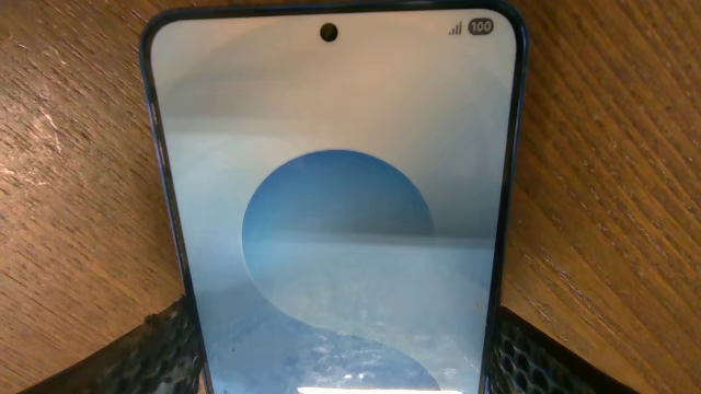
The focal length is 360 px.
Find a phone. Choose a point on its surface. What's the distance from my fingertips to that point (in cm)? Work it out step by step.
Where the fingertips would meet: at (347, 323), depth ≈ 9.5 cm
Phone: at (336, 108), depth ≈ 6.8 cm
Ahead = object depth − fingertip depth = 6.8 − 9.5 = -2.7 cm
Right of the fingertips ≈ -0.2 cm
Down from the fingertips ≈ -5.1 cm
Distance = √(ahead² + right² + down²) = √((-2.7)² + (-0.2)² + (-5.1)²) = 5.8 cm
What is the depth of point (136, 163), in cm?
8.6
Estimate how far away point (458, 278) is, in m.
0.079
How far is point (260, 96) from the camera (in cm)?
6.7
